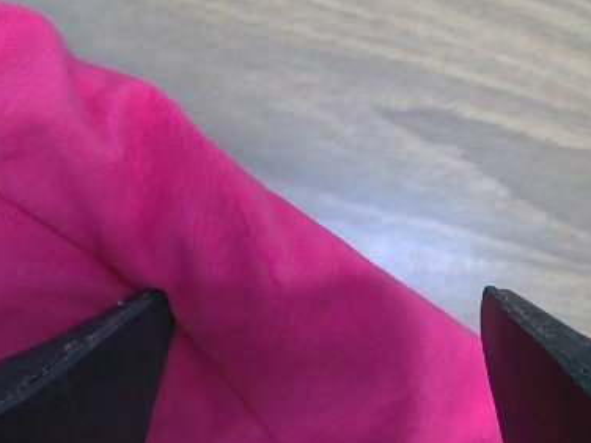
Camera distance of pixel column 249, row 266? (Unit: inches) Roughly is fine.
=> 6 in, roughly.
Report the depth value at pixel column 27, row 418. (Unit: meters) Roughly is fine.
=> I'd estimate 0.09 m.
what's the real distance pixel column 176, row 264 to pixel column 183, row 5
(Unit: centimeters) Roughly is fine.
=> Close to 7 cm.
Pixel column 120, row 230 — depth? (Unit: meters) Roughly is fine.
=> 0.15 m or so.
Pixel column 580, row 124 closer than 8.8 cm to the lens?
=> no
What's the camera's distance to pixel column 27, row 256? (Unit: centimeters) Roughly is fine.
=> About 14 cm from the camera.
